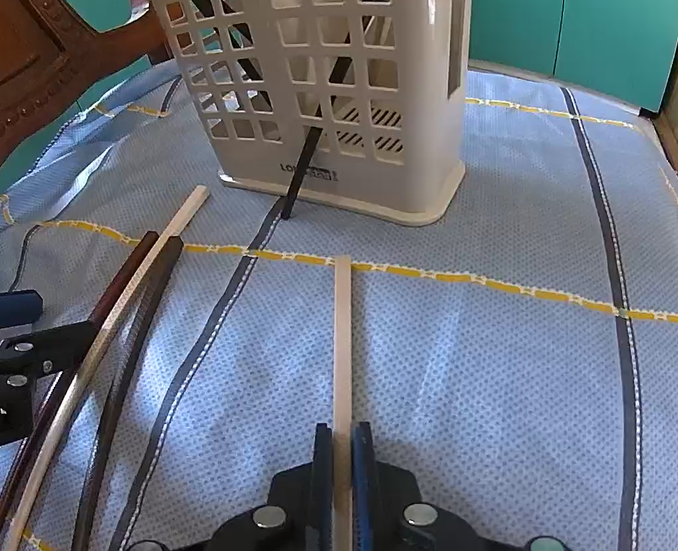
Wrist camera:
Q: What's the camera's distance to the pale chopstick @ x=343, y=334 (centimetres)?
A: 14.9
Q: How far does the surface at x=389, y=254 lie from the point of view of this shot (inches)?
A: 6.9
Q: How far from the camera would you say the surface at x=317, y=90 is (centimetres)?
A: 15.6
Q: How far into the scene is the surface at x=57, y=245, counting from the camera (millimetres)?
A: 208
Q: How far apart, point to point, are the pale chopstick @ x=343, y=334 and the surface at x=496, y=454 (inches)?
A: 2.7
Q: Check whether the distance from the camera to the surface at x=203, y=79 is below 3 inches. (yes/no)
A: No
